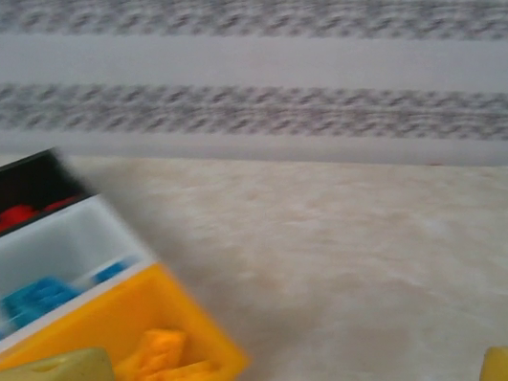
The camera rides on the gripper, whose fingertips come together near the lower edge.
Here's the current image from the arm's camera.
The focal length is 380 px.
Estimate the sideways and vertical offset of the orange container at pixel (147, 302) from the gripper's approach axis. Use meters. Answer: 0.122 left, 0.119 down
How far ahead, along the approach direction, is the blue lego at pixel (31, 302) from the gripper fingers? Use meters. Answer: 0.198
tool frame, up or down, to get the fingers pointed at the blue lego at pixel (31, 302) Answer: down
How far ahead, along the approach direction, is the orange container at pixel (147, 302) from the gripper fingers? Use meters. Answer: 0.182
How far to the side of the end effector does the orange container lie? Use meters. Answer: 0.122 left
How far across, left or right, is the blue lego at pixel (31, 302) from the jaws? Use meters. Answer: 0.233 left
